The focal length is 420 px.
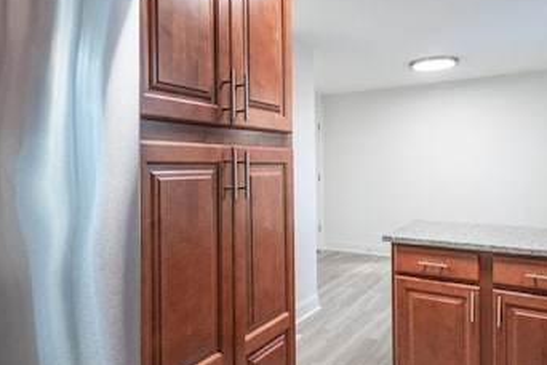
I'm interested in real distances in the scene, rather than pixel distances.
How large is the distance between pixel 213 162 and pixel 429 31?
8.69 feet

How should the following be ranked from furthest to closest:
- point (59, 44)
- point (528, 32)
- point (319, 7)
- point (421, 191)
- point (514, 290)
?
point (421, 191), point (528, 32), point (319, 7), point (514, 290), point (59, 44)

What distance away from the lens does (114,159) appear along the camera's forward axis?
0.73 m

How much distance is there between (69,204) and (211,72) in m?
0.58

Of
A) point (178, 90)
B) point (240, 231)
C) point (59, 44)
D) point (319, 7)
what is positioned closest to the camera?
point (59, 44)

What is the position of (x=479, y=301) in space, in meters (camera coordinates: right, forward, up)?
(1.02, 2.12, -0.58)

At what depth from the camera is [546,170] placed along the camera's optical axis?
4.87 meters

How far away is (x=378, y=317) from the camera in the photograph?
3.68 meters

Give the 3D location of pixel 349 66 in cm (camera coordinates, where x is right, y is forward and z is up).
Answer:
(79, 432, 121)

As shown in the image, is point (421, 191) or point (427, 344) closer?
point (427, 344)

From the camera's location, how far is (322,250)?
6.43 m

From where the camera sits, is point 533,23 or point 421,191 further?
point 421,191

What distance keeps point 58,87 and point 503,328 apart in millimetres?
2191

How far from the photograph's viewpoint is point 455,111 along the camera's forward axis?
532cm

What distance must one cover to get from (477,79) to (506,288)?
3.82 meters

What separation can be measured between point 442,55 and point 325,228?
331 centimetres

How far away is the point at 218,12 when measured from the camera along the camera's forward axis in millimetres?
1120

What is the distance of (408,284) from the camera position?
90.5 inches

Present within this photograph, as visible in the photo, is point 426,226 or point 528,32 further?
point 528,32

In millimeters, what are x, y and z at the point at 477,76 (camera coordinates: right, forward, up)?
(2431, 4970, 1280)

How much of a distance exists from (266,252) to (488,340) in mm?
1450

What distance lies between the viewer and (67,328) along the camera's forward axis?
25.8 inches

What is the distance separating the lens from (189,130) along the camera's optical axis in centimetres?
106
